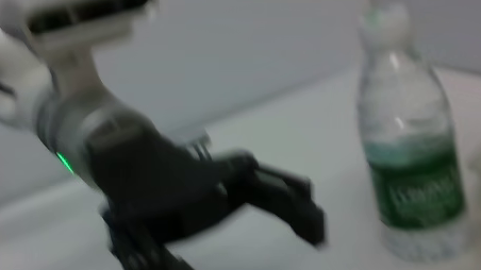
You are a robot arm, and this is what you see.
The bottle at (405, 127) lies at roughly 41 cm from the camera.
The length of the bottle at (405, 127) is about 17 cm.
